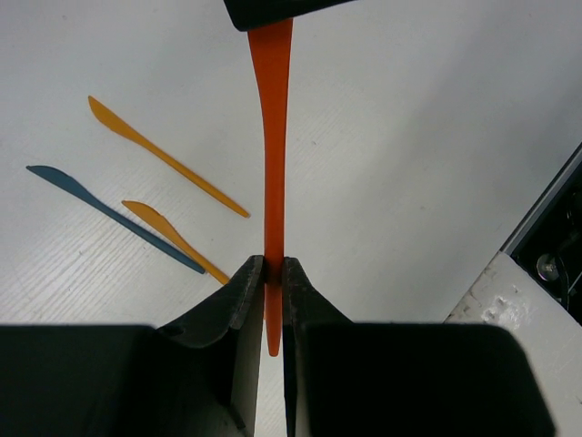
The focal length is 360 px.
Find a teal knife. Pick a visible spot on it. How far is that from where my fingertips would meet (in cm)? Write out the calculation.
Where the fingertips would meet: at (274, 264), depth ≈ 14.9 cm
Teal knife: at (109, 217), depth ≈ 32.5 cm
Forward = object depth - fingertip depth = 32.5 - 14.9 = 17.6 cm
Right of the fingertips ≈ -15.8 cm
Down from the fingertips ≈ -2.3 cm
Total distance = √(forward² + right² + down²) = √(17.6² + (-15.8)² + (-2.3)²) = 23.8 cm
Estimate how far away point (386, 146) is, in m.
0.369
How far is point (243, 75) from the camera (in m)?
0.356
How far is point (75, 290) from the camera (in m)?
0.315
